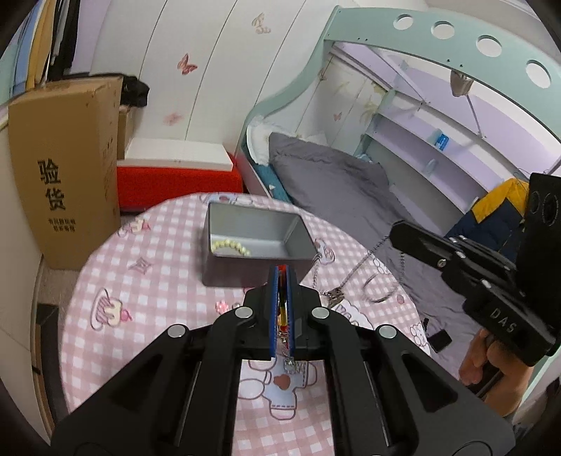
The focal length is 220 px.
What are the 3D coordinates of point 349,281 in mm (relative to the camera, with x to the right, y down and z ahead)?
(120, 116, 361)

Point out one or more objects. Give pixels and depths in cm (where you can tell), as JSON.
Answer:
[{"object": "pale bead bracelet", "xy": [231, 246]}, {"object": "loose ring", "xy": [380, 289]}, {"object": "round table", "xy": [105, 281], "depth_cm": 18.8}, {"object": "thin silver chain necklace", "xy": [354, 272]}, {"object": "grey tray", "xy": [259, 233], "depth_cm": 34.6}]

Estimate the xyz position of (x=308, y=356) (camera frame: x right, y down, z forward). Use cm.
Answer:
(1.0, 5.1, 6.6)

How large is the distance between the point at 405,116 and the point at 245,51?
54.85 inches

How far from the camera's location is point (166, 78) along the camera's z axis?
3.072ft

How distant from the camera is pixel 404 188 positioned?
1.60 m

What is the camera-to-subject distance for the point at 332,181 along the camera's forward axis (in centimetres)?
122.1

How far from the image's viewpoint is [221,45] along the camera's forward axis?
934 mm

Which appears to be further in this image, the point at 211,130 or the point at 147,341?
the point at 211,130

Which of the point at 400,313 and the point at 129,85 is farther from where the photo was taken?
the point at 129,85

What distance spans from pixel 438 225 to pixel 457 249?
162.2 centimetres

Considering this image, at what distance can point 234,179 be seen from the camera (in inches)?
48.15

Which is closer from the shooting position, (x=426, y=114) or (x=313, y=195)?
(x=313, y=195)

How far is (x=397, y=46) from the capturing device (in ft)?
2.18

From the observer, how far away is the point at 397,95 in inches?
61.98

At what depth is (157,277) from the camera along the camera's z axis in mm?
230

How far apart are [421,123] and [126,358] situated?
2.02m

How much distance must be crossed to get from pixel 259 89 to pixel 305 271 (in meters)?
1.32
